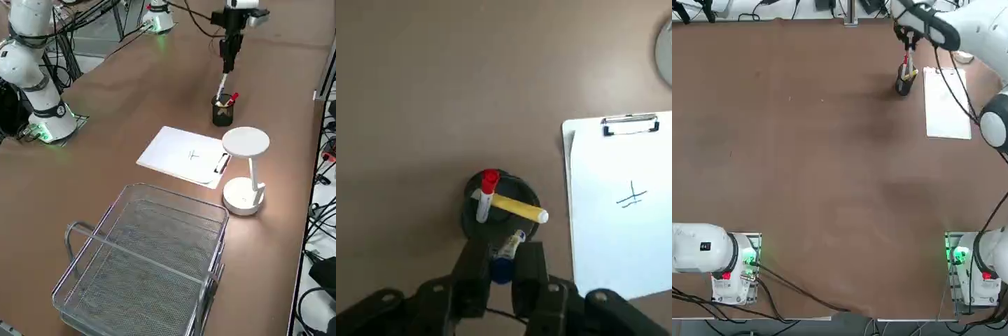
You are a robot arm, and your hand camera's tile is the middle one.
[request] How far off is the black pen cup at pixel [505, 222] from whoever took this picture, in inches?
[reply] 15.5 in
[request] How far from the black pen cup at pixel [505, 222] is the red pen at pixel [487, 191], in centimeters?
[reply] 12.7 cm
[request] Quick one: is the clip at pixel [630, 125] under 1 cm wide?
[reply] no
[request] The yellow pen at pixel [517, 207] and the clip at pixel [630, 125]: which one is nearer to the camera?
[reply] the yellow pen
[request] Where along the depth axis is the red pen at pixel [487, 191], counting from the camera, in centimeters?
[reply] 27.8 cm
